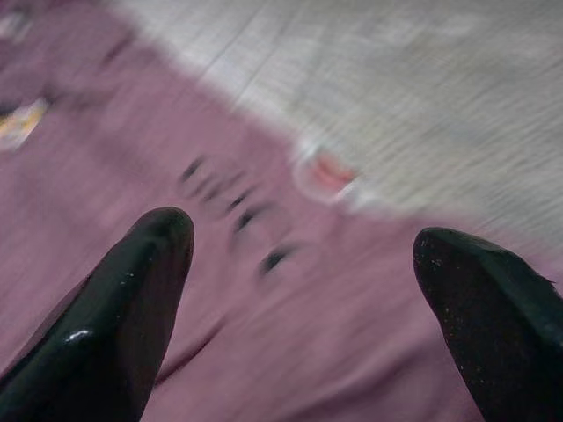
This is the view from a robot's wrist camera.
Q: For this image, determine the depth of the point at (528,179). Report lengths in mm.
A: 323 mm
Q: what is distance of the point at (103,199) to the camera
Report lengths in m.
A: 0.330 m
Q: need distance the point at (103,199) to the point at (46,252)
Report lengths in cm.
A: 6.7 cm
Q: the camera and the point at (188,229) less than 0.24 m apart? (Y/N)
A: Y
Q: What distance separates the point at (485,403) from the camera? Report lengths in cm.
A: 7.2 cm
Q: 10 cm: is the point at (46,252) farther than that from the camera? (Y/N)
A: Y
